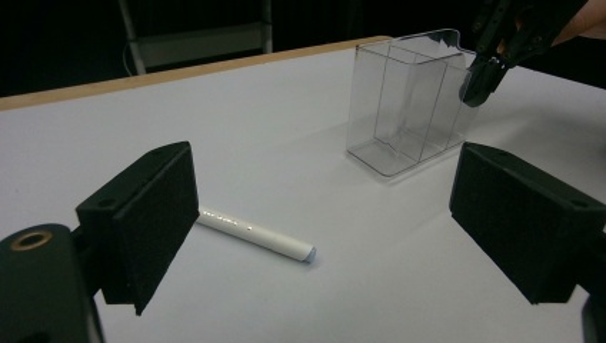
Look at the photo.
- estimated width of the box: 9 centimetres
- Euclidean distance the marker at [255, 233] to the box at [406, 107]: 15 centimetres
